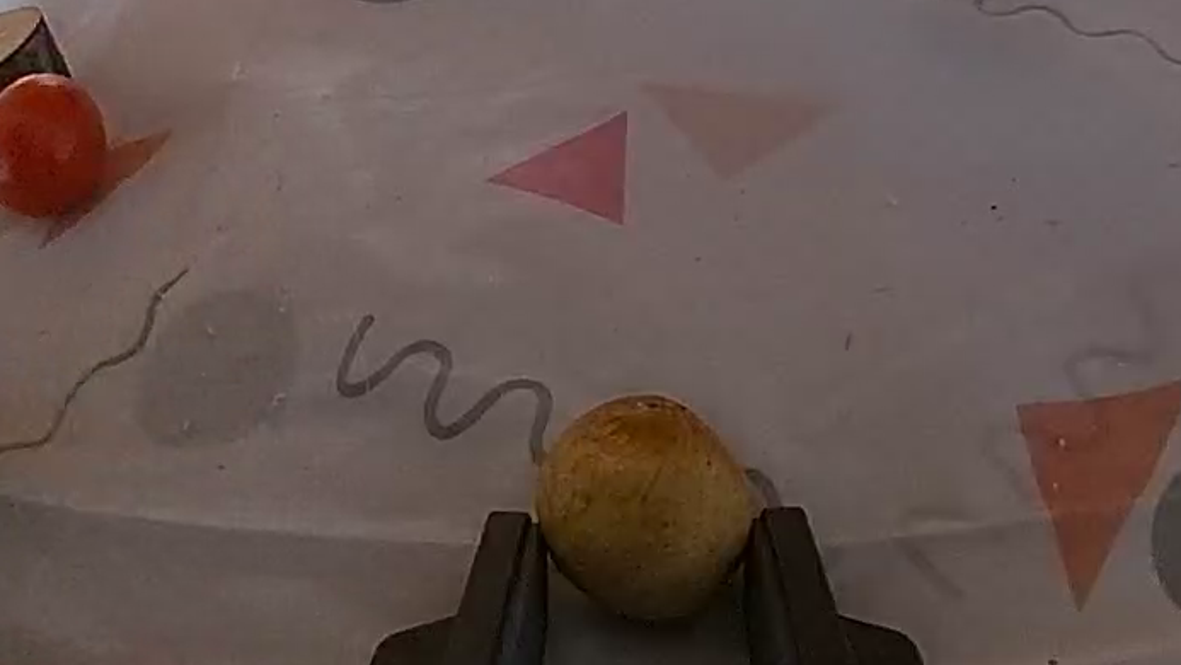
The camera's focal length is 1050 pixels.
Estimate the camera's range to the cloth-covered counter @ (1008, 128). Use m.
0.165 m.

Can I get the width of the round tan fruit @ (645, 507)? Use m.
0.026 m.

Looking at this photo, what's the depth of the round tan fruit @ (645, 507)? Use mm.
112 mm.

